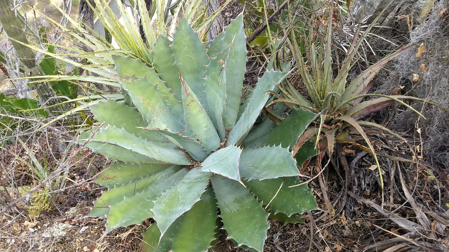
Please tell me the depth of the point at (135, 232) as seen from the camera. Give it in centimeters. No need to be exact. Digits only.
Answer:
125
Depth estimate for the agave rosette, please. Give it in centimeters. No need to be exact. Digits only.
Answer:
113
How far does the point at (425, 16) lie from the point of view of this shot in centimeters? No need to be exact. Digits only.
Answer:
118
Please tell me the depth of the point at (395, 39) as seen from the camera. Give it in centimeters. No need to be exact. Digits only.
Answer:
132
